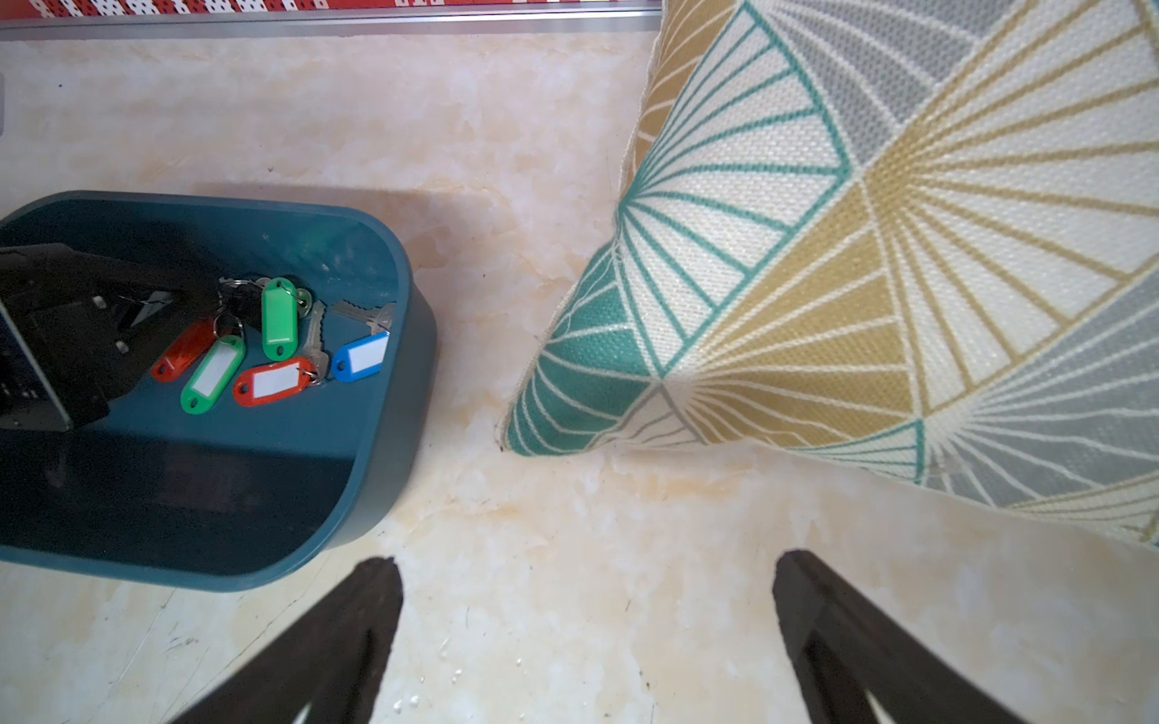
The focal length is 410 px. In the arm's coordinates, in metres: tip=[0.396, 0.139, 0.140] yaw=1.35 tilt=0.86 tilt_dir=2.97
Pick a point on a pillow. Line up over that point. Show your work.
Pillow: pixel (871, 282)
Where the gripper would land: (598, 560)
Offset right in the image: about 0.080 m
Offset up in the image: about 0.071 m
Image right, in the arm's axes = (cos(yaw), sin(yaw)) = (cos(1.35), sin(1.35)) = (0.219, 0.976)
Image up, in the arm's axes = (-sin(yaw), cos(yaw)) = (-0.976, 0.219)
Move = offset right * image right + offset up * image up = 0.080 * (0.219, 0.976) + 0.071 * (-0.976, 0.219) = (-0.052, 0.094) m
Goal = tip + move = (0.396, 0.139) + (-0.052, 0.094) = (0.344, 0.233) m
Length of the move = sqrt((-0.052)^2 + 0.094^2) = 0.107 m
Lined up before the move (within 0.02 m)? 0.107 >= 0.02, so no
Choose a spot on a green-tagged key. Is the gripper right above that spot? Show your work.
Green-tagged key: pixel (219, 365)
Where the gripper would land: (598, 560)
Offset right in the image: about -0.233 m
Offset up in the image: about 0.100 m
Image right, in the arm's axes = (cos(yaw), sin(yaw)) = (cos(1.35), sin(1.35)) = (0.219, 0.976)
Image up, in the arm's axes = (-sin(yaw), cos(yaw)) = (-0.976, 0.219)
Move = offset right * image right + offset up * image up = -0.233 * (0.219, 0.976) + 0.100 * (-0.976, 0.219) = (-0.149, -0.206) m
Goal = tip + move = (0.396, 0.139) + (-0.149, -0.206) = (0.247, -0.067) m
Length of the move = sqrt((-0.149)^2 + (-0.206)^2) = 0.254 m
Lined up (within 0.02 m)? 0.254 >= 0.02, so no
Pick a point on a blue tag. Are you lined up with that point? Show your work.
Blue tag: pixel (356, 363)
Where the gripper would land: (598, 560)
Offset right in the image: about -0.146 m
Offset up in the image: about 0.101 m
Image right, in the arm's axes = (cos(yaw), sin(yaw)) = (cos(1.35), sin(1.35)) = (0.219, 0.976)
Image up, in the arm's axes = (-sin(yaw), cos(yaw)) = (-0.976, 0.219)
Move = offset right * image right + offset up * image up = -0.146 * (0.219, 0.976) + 0.101 * (-0.976, 0.219) = (-0.131, -0.120) m
Goal = tip + move = (0.396, 0.139) + (-0.131, -0.120) = (0.265, 0.019) m
Length of the move = sqrt((-0.131)^2 + (-0.120)^2) = 0.178 m
Lined up (within 0.02 m)? 0.178 >= 0.02, so no
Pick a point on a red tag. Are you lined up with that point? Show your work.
Red tag: pixel (267, 383)
Where the gripper would land: (598, 560)
Offset right in the image: about -0.198 m
Offset up in the image: about 0.090 m
Image right, in the arm's axes = (cos(yaw), sin(yaw)) = (cos(1.35), sin(1.35)) = (0.219, 0.976)
Image up, in the arm's axes = (-sin(yaw), cos(yaw)) = (-0.976, 0.219)
Move = offset right * image right + offset up * image up = -0.198 * (0.219, 0.976) + 0.090 * (-0.976, 0.219) = (-0.131, -0.174) m
Goal = tip + move = (0.396, 0.139) + (-0.131, -0.174) = (0.265, -0.035) m
Length of the move = sqrt((-0.131)^2 + (-0.174)^2) = 0.218 m
Lined up (within 0.02 m)? 0.218 >= 0.02, so no
